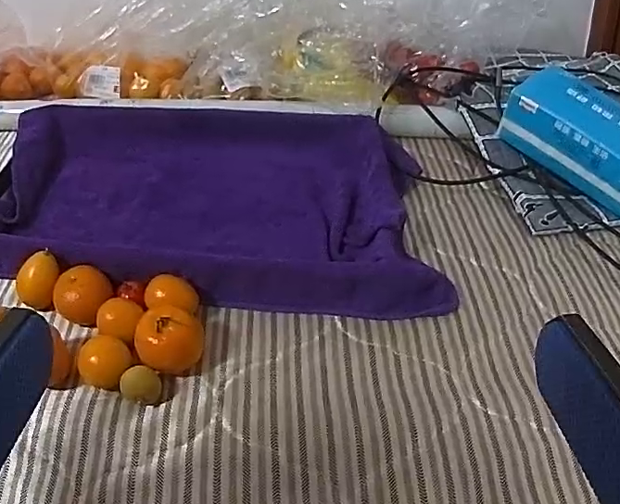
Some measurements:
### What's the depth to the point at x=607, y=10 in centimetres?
That's 64.1 cm.

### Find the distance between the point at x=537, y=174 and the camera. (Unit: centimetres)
49.1 cm from the camera.

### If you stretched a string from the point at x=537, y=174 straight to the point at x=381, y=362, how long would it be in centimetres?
Approximately 24.8 cm.

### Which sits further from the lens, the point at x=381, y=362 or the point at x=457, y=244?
Probably the point at x=457, y=244.

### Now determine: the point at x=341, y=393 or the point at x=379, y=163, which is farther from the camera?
The more distant is the point at x=379, y=163.

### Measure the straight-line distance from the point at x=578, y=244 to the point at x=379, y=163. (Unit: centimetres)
It comes to 18.5 cm.

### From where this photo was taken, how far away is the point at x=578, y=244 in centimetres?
Close to 44.6 cm.

